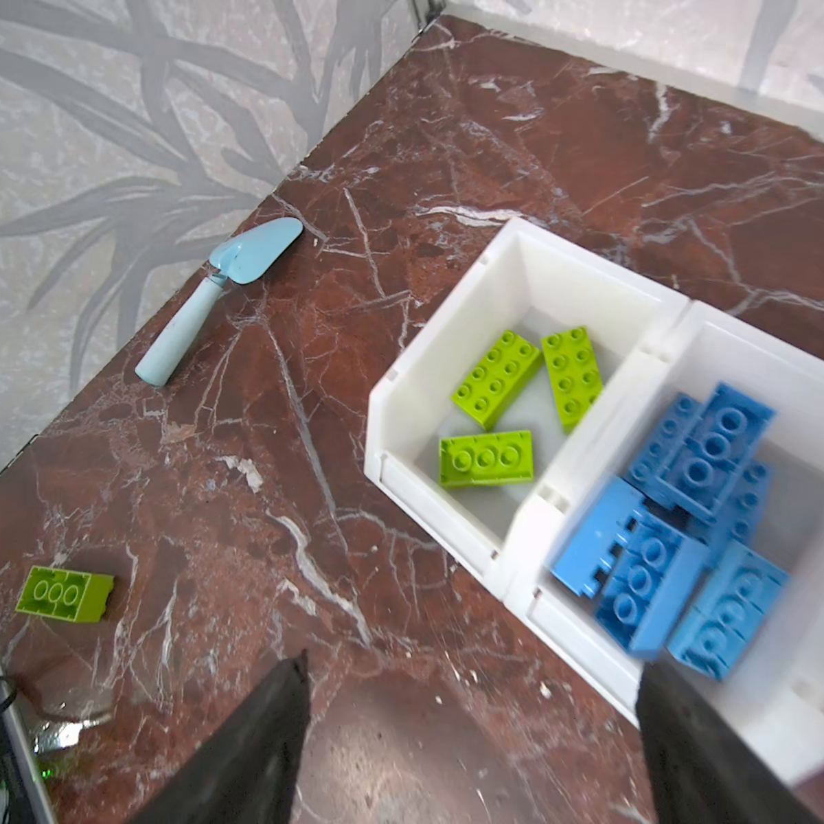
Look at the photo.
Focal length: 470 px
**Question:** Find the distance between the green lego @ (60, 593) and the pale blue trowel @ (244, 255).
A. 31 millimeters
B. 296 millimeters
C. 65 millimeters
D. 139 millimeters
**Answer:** B.

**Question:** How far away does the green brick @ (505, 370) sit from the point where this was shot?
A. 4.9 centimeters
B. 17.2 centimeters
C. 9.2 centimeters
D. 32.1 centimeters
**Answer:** D.

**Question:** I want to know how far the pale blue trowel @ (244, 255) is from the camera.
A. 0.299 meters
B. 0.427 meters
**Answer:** B.

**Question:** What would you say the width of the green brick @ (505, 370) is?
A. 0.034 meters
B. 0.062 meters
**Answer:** A.

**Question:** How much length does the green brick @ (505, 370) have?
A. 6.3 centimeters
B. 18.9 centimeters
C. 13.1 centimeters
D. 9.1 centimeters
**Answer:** A.

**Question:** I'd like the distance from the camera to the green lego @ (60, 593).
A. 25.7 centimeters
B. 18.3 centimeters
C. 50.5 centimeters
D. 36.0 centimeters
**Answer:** D.

